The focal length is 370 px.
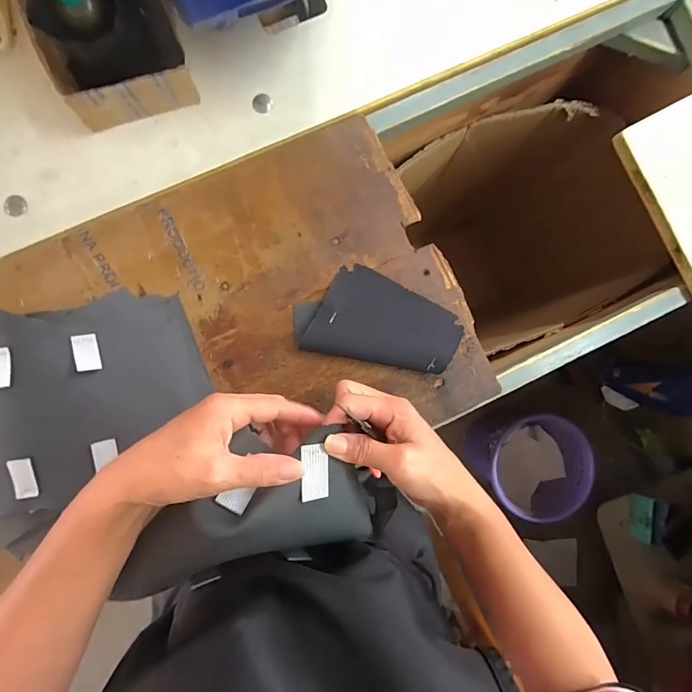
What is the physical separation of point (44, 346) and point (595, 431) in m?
1.504

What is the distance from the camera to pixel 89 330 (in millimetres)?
369

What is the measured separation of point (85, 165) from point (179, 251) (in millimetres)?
153

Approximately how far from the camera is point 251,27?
1.548 feet

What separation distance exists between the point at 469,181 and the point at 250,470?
1.045 meters

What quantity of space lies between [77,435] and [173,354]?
11.8 cm

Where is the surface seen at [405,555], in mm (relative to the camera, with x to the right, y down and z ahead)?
(61, 214, 380)

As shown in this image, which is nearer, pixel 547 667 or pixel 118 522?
pixel 118 522

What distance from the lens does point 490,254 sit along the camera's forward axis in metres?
1.086

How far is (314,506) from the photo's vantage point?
0.250 meters

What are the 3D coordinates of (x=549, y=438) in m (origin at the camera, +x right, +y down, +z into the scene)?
(0.609, 0.275, 1.118)

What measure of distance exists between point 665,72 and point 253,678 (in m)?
0.949

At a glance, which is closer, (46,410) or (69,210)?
(46,410)

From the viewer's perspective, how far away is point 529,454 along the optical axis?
1139 mm

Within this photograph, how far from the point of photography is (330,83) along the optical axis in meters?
0.479

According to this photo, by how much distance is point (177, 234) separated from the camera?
44.8cm

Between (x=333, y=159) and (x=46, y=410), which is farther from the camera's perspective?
(x=333, y=159)

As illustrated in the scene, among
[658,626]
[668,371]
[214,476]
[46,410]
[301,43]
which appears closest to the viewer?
[214,476]

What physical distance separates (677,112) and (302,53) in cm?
100.4

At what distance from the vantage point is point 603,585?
117.8 cm

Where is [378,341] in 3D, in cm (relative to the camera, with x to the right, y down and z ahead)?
(4.0, -0.5, 45.5)

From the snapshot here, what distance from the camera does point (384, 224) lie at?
0.473 metres

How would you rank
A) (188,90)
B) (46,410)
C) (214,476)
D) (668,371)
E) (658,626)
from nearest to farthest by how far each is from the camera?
(214,476) → (46,410) → (188,90) → (668,371) → (658,626)
